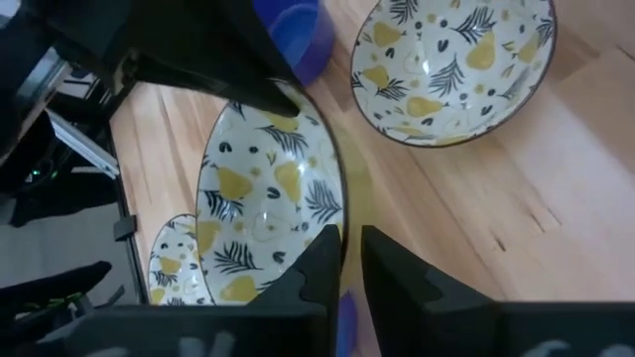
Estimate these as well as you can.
how far apart the point at <400, 275> and the point at <590, 169>
In cm, please. Roughly is fine. Digits only. -> 20
how far apart the point at <414, 264> and the point at <89, 285>
In cm, please. Roughly is fine. Digits only. -> 166
how far apart the point at <558, 196> and the point at <285, 168>
In cm, please. Roughly is fine. Digits only. -> 17
How far is the point at <558, 196> from me, looking through this camera (cm)? Roughly is fine. Digits only. -> 20
I'd like to know which is nearer the camera: the point at <285, 168> or the point at <400, 275>. -> point at <400, 275>
For this image, determine the depth of the point at <89, 285>. In cm, please. Roughly is fine. Digits only. -> 134
What's the range from the camera to the point at <414, 264> (cm)? Roughly is fine. Digits only. -> 8
